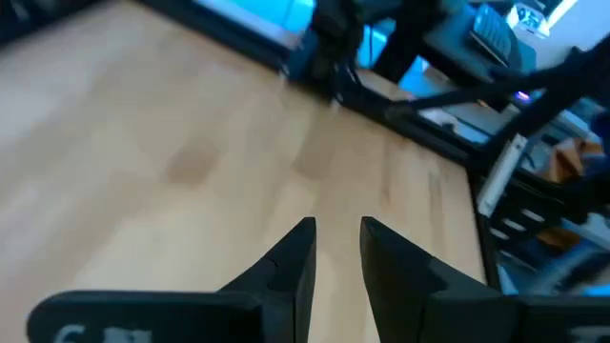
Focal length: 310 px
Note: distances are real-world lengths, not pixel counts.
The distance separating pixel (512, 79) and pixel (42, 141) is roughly 65.2 centimeters.
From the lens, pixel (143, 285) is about 28.4 centimeters away.
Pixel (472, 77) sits 80.7 centimeters from the camera.
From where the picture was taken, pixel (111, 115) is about 38.0 centimeters away.
